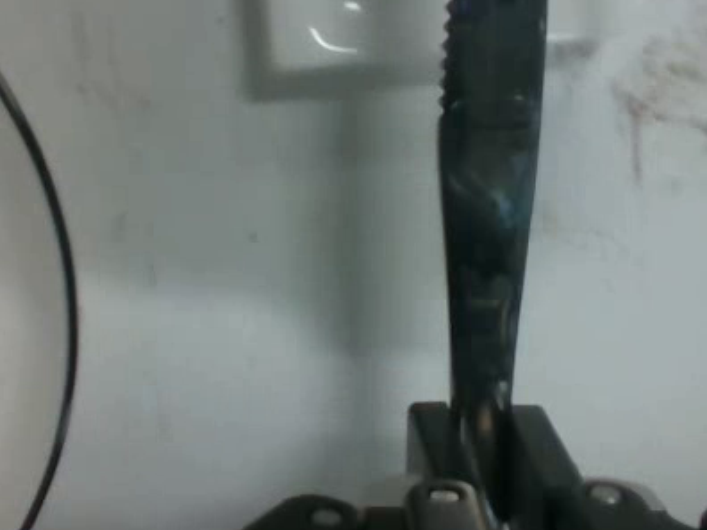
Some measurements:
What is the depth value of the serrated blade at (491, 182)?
0.168 m
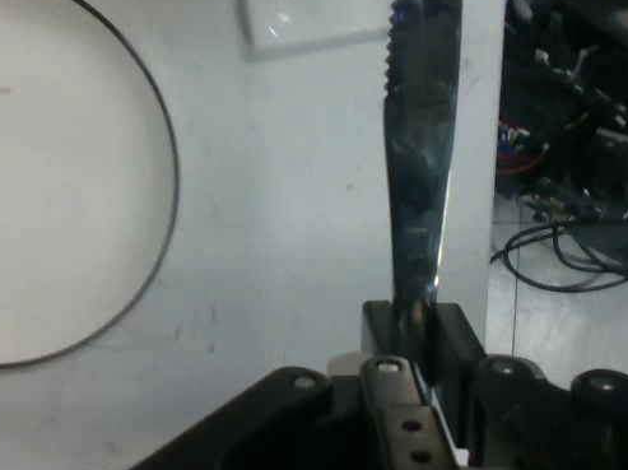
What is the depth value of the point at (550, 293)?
1.029 m
